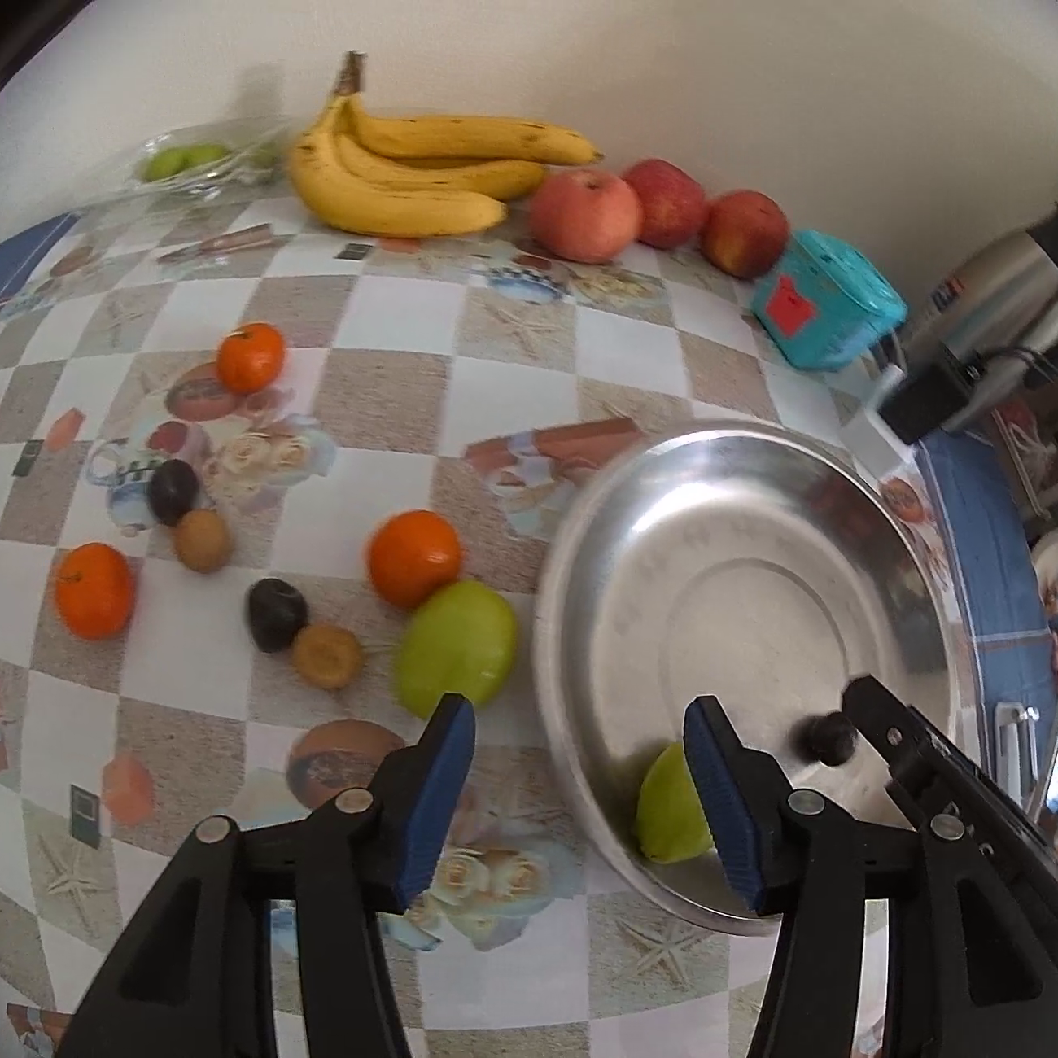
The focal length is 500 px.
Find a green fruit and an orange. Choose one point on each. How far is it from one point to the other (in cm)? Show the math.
Green fruit: pixel (459, 644), depth ≈ 15.3 cm
Orange: pixel (413, 553), depth ≈ 16.2 cm
Gap across the image ≈ 3.4 cm
Depth gap = 16.2 - 15.3 = 0.9 cm
Straight-line distance = sqrt(gap across the image^2 + depth gap^2) = sqrt(3.4^2 + 0.9^2) = 3.5 cm
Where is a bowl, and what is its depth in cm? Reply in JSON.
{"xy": [726, 560], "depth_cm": 23.3}
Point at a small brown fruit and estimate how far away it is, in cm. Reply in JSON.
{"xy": [201, 538], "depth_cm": 15.1}
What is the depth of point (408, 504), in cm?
20.0
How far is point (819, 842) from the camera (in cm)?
6.3
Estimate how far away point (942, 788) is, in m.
0.096
